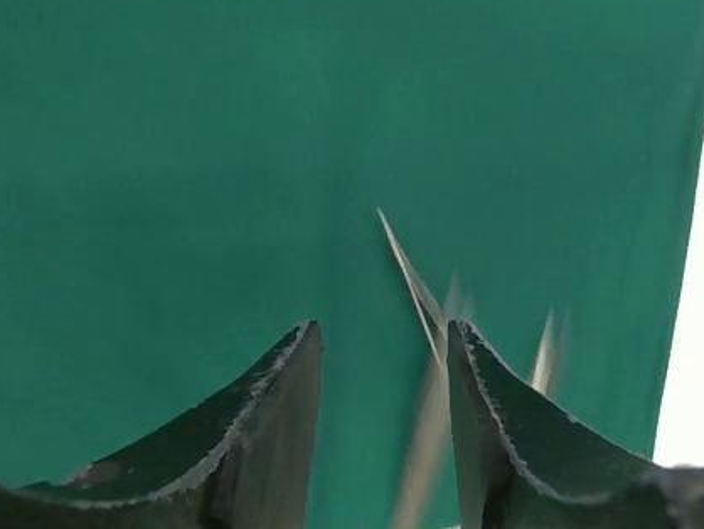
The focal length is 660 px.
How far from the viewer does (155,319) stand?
0.799 ft

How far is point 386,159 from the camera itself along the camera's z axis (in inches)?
9.60

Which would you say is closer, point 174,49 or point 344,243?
point 174,49

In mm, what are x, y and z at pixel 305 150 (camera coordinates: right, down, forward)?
(-16, -41, 235)

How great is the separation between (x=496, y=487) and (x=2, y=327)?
20.8 cm

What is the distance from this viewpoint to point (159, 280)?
23.9 centimetres

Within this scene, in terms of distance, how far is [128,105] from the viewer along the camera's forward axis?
216 millimetres

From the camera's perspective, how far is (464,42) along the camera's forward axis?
9.27 inches

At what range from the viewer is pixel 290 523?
0.366 feet

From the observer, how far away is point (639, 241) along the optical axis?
0.941 feet

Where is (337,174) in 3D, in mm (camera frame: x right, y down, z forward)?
(-5, -33, 241)

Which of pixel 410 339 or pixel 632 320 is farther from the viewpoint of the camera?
pixel 632 320

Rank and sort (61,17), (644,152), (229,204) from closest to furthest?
(61,17)
(229,204)
(644,152)

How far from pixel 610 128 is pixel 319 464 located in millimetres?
186

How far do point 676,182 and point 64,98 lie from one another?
0.246 meters

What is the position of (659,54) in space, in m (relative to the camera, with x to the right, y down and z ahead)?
(0.128, -0.088, 0.257)

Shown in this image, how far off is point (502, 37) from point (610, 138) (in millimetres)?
67

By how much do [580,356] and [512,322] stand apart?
43mm

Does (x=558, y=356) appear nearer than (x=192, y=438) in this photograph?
No

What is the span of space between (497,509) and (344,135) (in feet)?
0.605

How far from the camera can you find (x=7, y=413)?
0.795 feet

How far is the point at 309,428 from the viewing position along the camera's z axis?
13.5cm

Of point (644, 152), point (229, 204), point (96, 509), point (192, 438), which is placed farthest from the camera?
point (644, 152)
